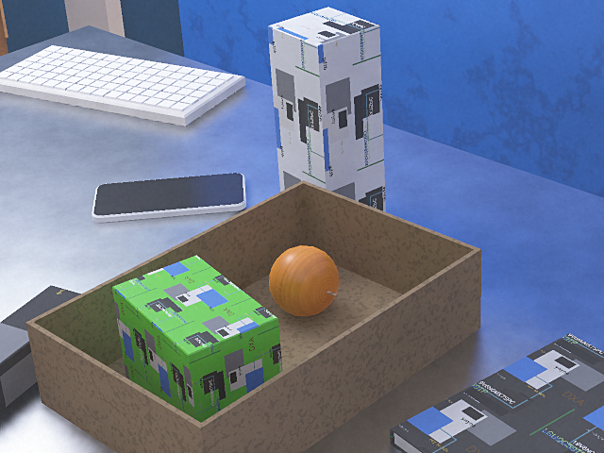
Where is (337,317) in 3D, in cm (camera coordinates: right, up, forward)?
(3.0, -7.7, 106.7)

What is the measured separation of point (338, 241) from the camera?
112.7cm

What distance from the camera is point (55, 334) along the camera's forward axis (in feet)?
3.196

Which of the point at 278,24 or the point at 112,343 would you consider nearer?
the point at 112,343

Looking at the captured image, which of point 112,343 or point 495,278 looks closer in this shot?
point 112,343

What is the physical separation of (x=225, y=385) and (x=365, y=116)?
35.3 centimetres

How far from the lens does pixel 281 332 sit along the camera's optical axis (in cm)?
105.1

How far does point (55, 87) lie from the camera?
1.529 meters

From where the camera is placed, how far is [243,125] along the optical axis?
143.3cm

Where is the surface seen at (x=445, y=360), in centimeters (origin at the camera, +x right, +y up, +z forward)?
(11.5, -10.7, 100.8)

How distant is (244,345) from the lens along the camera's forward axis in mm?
883

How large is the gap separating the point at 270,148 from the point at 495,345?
0.442 meters

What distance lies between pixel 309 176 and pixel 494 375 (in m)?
0.292

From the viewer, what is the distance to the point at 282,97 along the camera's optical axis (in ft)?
3.782

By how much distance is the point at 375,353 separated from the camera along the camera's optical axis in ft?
3.104

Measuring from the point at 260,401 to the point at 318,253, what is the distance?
0.214m

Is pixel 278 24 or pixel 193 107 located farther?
pixel 193 107

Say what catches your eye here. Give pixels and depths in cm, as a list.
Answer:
- box (329, 104): 111.3 cm
- keyboard (120, 84): 152.5 cm
